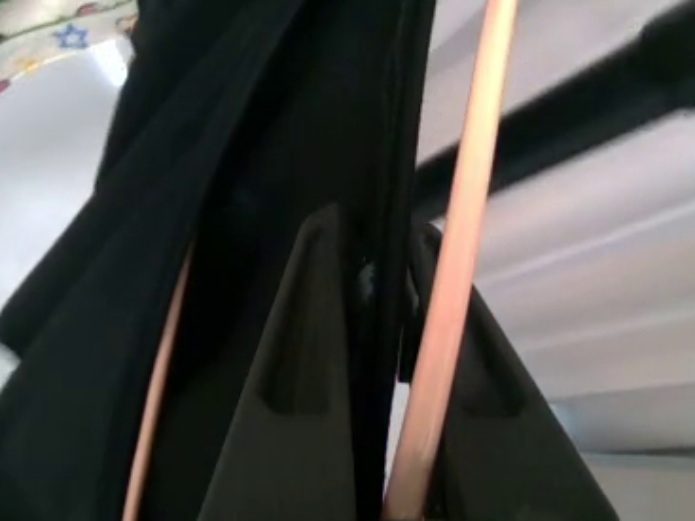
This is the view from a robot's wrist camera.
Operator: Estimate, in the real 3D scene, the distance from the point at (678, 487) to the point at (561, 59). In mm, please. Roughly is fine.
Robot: 833
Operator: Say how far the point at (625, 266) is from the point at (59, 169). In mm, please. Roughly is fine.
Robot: 963
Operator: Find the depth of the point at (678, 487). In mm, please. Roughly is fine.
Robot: 1136
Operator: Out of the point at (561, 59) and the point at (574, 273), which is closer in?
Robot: point at (561, 59)
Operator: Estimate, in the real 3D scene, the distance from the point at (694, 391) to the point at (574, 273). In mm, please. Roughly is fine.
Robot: 346
